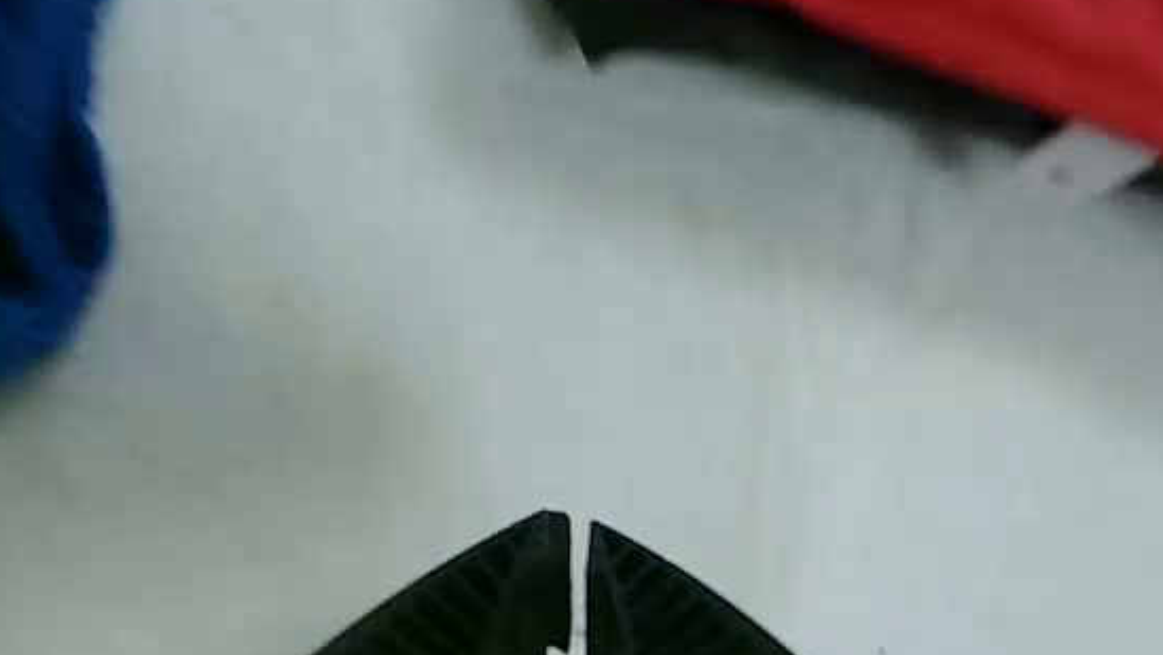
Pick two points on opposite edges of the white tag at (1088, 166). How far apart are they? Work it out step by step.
Physical span ≈ 1.8 cm
Endpoints: (1031, 148), (1132, 180)
Span in the image = sqrt((1132 - 1031)^2 + (180 - 148)^2) = 106 px
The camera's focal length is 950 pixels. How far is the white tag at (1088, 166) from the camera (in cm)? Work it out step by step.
Distance = focal length * physical span / span in the image = 950 * 1.8 / 106 = 16.1 cm
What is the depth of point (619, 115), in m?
0.169
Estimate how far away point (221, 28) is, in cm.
15.9
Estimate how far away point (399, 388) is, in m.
0.165
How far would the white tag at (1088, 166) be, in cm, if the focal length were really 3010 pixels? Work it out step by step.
Distance = focal length * physical span / span in the image = 3010 * 1.8 / 106 = 51.1 cm
